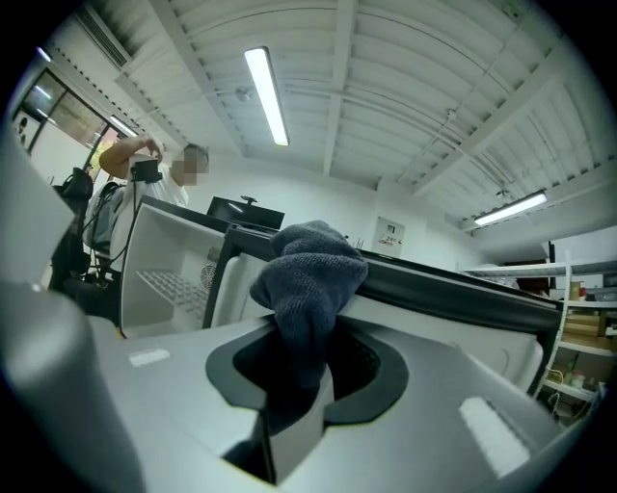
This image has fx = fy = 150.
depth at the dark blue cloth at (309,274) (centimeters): 7.7
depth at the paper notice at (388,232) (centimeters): 205.7
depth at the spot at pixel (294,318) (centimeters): 7.1
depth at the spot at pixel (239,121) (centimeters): 183.3
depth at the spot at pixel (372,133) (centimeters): 148.4
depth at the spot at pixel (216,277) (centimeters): 16.5
